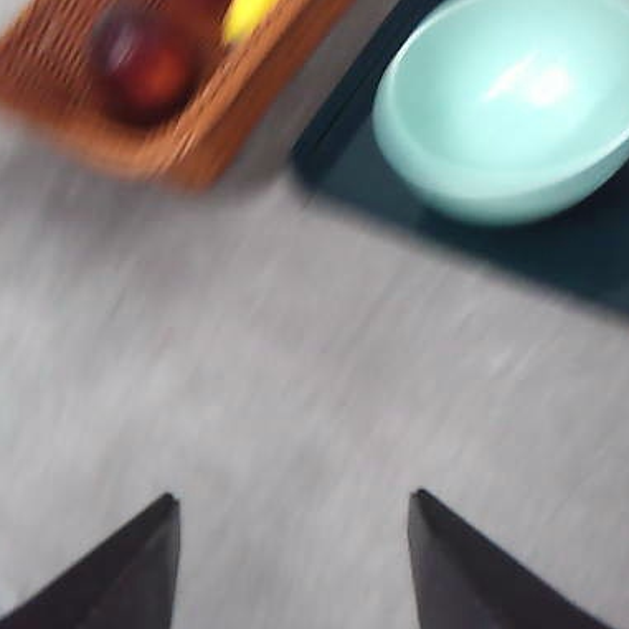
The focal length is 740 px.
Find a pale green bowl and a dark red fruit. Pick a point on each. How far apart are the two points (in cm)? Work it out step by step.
Pale green bowl: at (529, 85), depth: about 38.2 cm
Dark red fruit: at (142, 60), depth: about 43.6 cm
Offset across the image: about 21.1 cm
Depth offset = 43.6 - 38.2 = 5.4 cm
Total distance = sqrt(offset across the image^2 + depth offset^2) = sqrt(21.1^2 + 5.4^2) = 21.8 cm
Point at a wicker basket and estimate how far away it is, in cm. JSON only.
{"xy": [33, 75], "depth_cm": 49.1}
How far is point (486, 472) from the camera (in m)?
0.313
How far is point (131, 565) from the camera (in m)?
0.096
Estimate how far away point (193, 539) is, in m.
0.345
